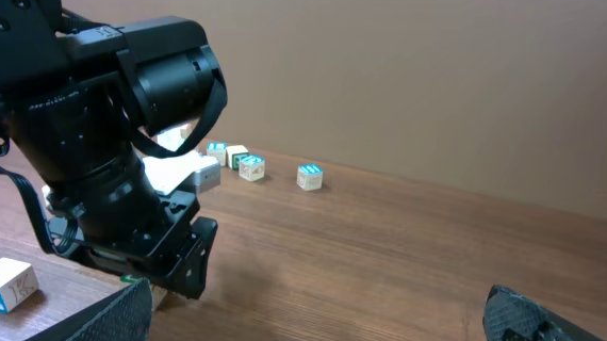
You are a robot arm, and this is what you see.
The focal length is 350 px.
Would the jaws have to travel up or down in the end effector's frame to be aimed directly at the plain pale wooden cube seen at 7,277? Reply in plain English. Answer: Move the gripper down.
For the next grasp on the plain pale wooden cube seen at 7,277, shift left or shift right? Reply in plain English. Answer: Hmm, left.
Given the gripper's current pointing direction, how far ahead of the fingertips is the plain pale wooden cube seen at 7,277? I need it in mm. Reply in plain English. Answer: Roughly 151 mm ahead of the tips.
